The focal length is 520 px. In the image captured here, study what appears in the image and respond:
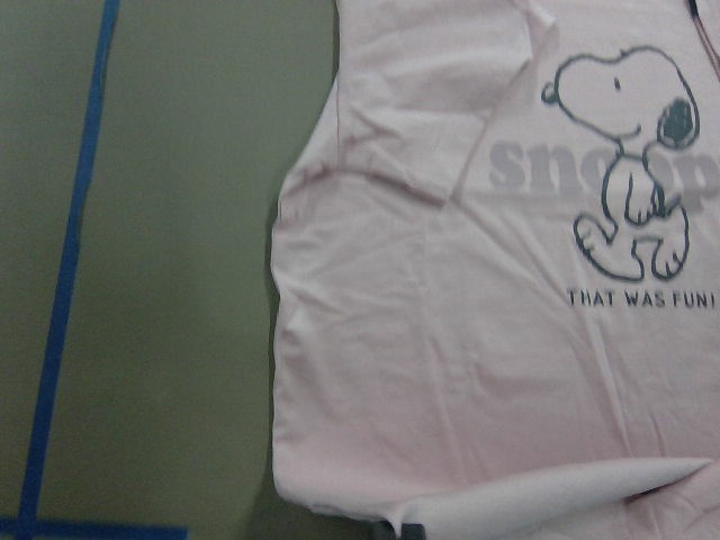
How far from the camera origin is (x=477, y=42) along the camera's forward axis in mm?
384

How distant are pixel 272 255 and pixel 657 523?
0.292m

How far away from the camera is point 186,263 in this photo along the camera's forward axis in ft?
1.100

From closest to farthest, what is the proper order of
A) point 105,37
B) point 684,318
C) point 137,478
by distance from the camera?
point 137,478
point 105,37
point 684,318

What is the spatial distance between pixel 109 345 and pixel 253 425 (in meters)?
0.102

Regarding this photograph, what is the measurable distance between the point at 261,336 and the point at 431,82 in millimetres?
214

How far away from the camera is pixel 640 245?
38.0cm

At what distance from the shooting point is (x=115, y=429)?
0.318 meters

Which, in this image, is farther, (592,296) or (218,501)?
(592,296)

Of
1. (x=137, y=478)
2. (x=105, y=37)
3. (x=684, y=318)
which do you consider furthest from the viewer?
(x=684, y=318)

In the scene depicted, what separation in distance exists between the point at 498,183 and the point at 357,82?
12.3 cm

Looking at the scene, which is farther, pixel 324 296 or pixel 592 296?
pixel 592 296

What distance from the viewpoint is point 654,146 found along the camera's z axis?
39.3 centimetres

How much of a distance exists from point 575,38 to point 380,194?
0.199m

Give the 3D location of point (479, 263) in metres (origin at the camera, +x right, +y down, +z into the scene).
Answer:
(0.083, -0.006, 0.362)

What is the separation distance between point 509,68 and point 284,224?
202 millimetres

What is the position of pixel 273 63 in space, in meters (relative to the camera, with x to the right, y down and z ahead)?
(-0.060, -0.145, 0.362)

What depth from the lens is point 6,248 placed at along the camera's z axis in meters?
0.324

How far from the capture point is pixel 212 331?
332 millimetres

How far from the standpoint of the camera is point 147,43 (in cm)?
35.3

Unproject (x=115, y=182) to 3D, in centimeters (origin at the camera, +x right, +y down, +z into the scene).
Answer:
(-15.8, -5.8, 33.7)

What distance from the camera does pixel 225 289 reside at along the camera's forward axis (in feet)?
1.103
